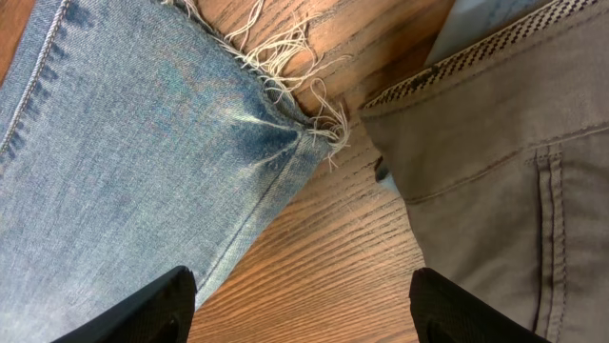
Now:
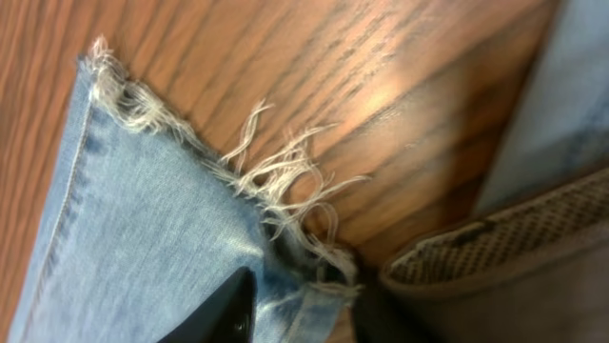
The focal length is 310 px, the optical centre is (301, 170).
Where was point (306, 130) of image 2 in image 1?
[306, 13]
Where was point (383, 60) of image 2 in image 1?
out of view
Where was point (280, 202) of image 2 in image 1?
[278, 75]
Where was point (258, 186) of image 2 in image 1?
[260, 61]
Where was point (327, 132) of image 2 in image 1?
[324, 17]
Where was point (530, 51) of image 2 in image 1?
out of view
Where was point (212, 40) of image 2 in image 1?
out of view
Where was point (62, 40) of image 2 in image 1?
out of view
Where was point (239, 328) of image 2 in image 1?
on the gripper
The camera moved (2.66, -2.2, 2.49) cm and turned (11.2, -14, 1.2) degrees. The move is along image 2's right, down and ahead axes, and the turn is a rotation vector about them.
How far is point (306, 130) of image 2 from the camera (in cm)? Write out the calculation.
In image 1: (306, 13)
Lens distortion: small
Corrected for the turn = (306, 13) rotated by (-11.2, 14, -1.2) degrees = (378, 79)
Shift in x = 378 - 306 = 72 px
Pixels from centre = 378 - 301 = 77 px
Depth = (focal length * move right - pixels from centre * move ahead) / shift = (310 * 2.66 - 77 * 2.49) / 72 = (824.6 - 191.73) / 72 = 632.87 / 72 = 8.8 cm
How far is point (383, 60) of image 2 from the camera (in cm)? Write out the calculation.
In image 1: out of view, so can't triangulate
Estimated depth ~ 7.5 cm
